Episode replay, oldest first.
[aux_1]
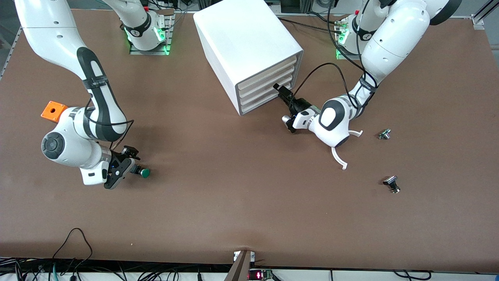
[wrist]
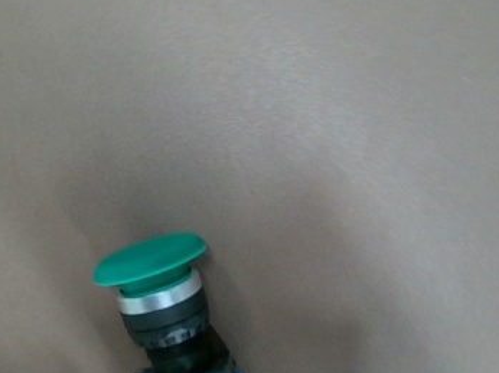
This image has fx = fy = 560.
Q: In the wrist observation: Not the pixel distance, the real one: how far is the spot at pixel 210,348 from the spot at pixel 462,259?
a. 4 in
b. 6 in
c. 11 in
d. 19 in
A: a
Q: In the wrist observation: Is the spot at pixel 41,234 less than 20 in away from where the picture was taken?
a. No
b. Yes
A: b
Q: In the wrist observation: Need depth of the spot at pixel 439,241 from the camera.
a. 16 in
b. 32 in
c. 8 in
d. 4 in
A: c
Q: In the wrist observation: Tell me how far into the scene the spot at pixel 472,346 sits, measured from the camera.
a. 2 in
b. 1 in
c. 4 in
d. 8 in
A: d
